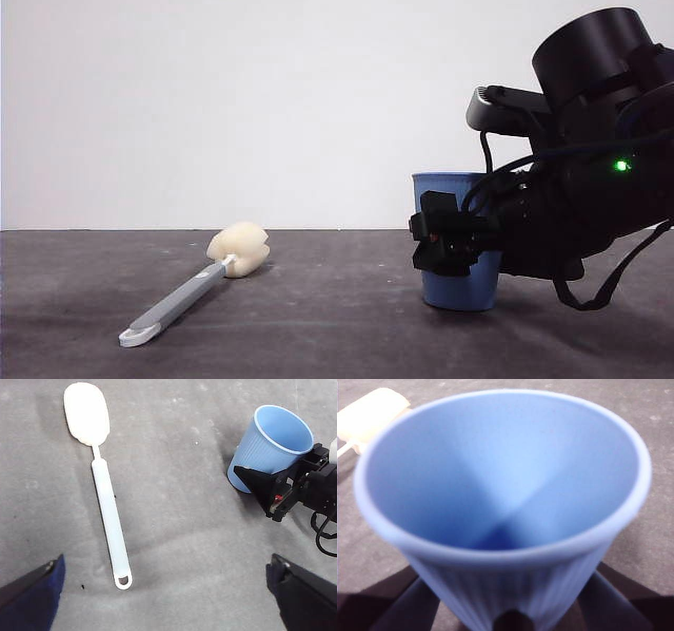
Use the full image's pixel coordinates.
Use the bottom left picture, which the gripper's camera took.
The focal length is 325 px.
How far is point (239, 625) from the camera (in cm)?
37.6
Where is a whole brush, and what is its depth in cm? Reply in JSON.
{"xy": [108, 508], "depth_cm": 39.0}
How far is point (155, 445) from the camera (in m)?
0.486
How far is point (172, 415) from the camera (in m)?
0.532
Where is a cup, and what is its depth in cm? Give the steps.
Position in the image: (269, 446)
Endpoints: (241, 439), (292, 464)
Size in pixels = sqrt((292 - 241)**2 + (464 - 439)**2) = 57 px
True size ~ 7.2 cm
Distance from the camera = focal length * true size / size in pixels = 325 * 7.2 / 57 = 41.1 cm
